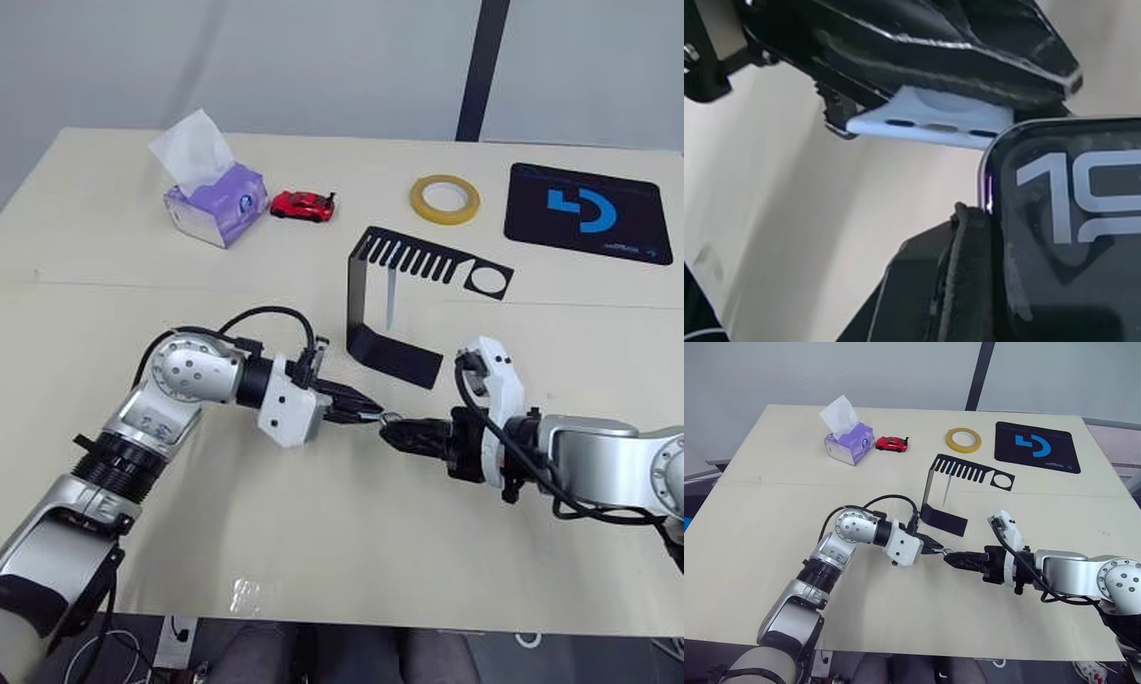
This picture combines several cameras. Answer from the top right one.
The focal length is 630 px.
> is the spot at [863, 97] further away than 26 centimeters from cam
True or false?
false
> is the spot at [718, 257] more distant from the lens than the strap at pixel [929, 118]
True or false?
true
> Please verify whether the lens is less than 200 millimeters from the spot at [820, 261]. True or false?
false
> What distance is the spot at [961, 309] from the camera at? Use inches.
roughly 2.8 inches
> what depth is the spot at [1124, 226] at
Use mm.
roughly 89 millimeters
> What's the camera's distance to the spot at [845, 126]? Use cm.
roughly 14.3 centimeters
